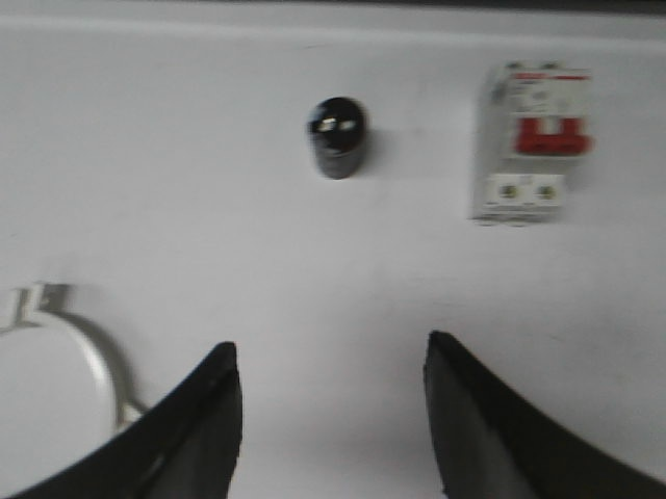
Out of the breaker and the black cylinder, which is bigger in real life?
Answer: the breaker
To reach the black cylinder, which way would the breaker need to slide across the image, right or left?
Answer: left
